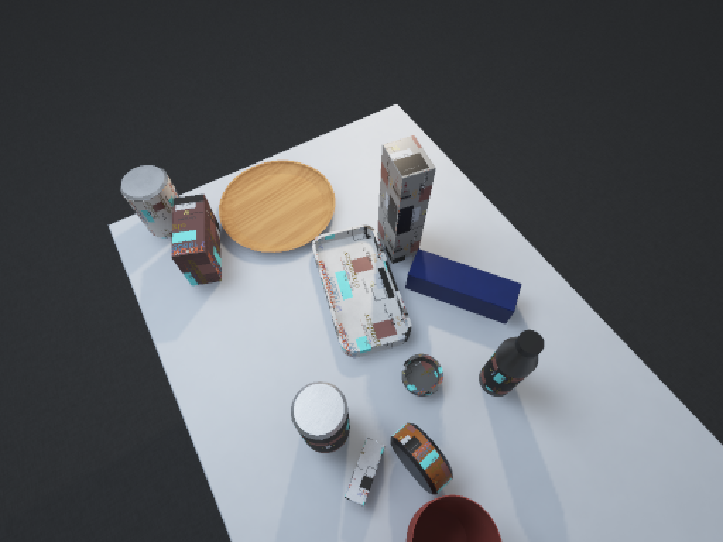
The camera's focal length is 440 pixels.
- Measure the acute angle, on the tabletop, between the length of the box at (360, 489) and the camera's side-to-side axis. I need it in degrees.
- 68 degrees.
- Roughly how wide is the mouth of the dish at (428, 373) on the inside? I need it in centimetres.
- 5.0 cm.
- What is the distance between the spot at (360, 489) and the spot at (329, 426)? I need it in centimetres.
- 11.5 cm.
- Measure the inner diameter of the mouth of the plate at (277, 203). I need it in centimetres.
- 20.1 cm.
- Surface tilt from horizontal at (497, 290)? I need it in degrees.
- 0 degrees.
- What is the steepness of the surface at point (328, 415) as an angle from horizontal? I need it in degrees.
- 0 degrees.
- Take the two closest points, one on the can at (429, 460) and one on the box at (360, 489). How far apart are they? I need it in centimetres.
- 0.7 cm.
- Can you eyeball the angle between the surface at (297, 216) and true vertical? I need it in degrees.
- 90 degrees.
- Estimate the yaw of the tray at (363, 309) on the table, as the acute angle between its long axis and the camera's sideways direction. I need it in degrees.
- 73 degrees.
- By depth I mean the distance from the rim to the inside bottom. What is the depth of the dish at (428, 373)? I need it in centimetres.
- 1.6 cm.
